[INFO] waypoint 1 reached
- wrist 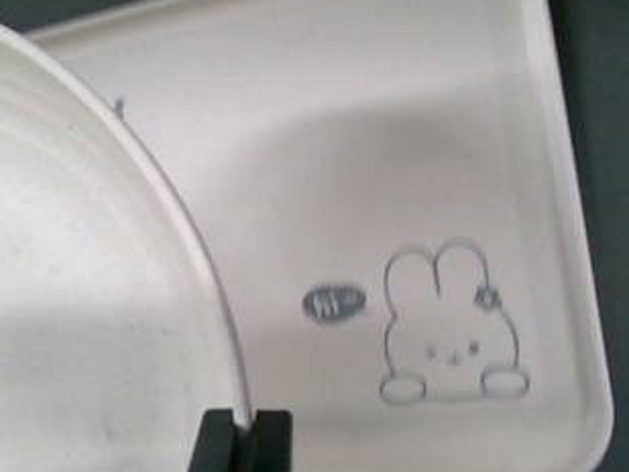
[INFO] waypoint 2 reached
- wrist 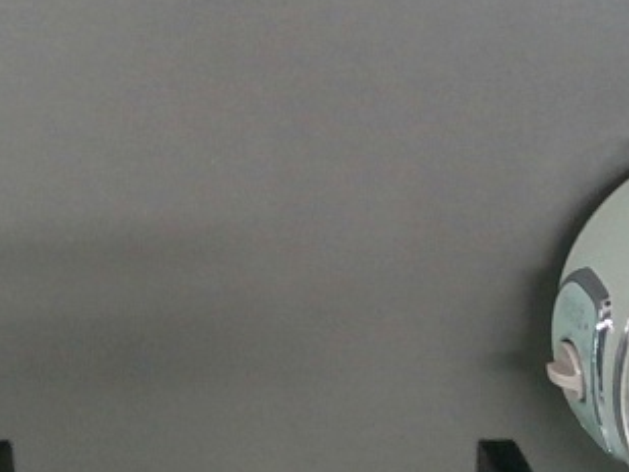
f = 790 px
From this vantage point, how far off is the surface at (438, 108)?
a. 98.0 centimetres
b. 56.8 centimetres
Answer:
b. 56.8 centimetres
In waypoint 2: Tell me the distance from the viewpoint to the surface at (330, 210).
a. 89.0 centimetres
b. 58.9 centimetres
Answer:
b. 58.9 centimetres
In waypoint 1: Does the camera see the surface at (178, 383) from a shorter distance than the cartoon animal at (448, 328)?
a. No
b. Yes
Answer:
b. Yes
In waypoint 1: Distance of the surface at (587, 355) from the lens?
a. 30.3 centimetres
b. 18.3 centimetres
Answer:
a. 30.3 centimetres
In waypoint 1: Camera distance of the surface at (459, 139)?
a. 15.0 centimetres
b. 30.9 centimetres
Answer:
b. 30.9 centimetres
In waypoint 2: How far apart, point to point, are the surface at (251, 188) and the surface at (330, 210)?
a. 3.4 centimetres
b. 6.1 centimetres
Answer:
b. 6.1 centimetres
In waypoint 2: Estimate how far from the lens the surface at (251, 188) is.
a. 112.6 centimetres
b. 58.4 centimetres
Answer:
b. 58.4 centimetres
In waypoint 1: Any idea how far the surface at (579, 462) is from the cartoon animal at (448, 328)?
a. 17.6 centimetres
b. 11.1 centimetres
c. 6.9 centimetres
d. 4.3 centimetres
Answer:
c. 6.9 centimetres
